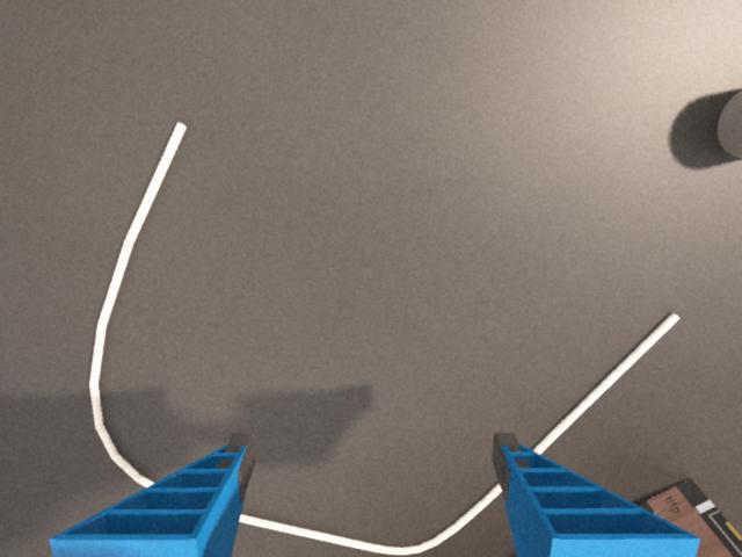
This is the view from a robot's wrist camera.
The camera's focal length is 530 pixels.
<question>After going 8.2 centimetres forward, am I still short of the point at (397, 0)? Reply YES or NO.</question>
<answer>NO.</answer>
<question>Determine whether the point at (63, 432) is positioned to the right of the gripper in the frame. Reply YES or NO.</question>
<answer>NO.</answer>
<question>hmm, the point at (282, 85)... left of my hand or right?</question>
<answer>left</answer>
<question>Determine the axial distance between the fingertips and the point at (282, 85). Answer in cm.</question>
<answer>5.2</answer>
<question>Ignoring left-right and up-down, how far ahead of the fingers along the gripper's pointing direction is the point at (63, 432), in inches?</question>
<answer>1.9</answer>
